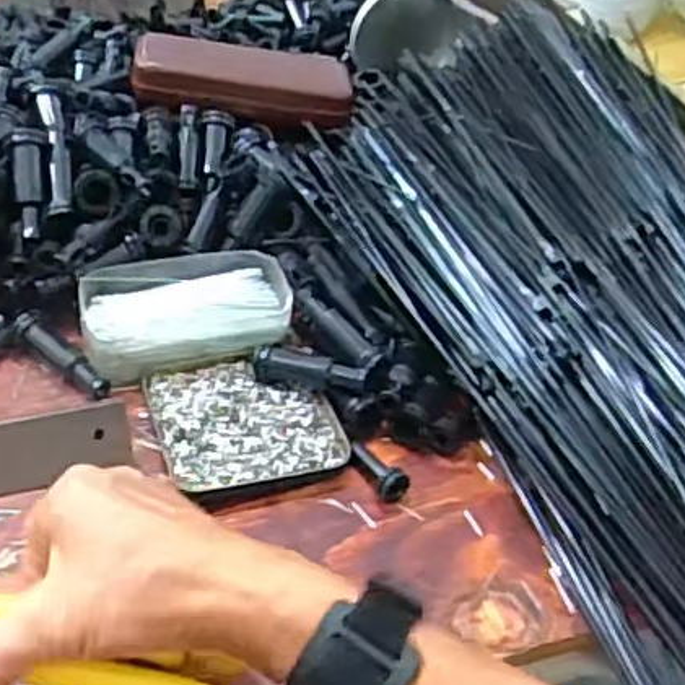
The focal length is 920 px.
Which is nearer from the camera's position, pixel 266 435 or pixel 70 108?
pixel 266 435

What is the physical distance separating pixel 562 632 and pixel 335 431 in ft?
0.50

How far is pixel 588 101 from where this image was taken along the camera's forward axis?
0.60m

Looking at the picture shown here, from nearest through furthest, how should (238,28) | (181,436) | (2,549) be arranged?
(2,549) < (181,436) < (238,28)

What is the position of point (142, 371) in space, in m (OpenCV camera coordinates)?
(-0.114, 0.017, 0.522)

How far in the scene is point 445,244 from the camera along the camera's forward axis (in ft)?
1.81

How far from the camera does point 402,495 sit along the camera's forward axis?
48.4 cm

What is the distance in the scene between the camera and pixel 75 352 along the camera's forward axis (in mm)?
516

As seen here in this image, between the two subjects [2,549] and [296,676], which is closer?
[296,676]

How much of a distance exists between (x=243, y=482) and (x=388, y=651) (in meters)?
0.18

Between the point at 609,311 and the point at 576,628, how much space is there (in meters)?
0.17

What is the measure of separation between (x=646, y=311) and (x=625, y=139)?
132 mm

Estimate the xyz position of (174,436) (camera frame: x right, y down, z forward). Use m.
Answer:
(-0.088, 0.050, 0.483)

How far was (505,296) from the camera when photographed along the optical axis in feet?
1.71

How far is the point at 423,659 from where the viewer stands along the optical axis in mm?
312

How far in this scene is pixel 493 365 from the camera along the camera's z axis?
1.651 feet

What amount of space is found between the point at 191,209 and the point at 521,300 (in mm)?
211

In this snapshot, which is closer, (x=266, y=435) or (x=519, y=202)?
(x=266, y=435)

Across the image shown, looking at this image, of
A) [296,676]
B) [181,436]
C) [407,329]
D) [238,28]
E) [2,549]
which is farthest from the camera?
[238,28]

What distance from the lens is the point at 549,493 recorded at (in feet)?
1.57

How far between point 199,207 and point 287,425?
0.518 feet

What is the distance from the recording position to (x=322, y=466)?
48.3 centimetres

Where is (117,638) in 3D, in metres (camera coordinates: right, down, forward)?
(-0.079, 0.104, 0.323)
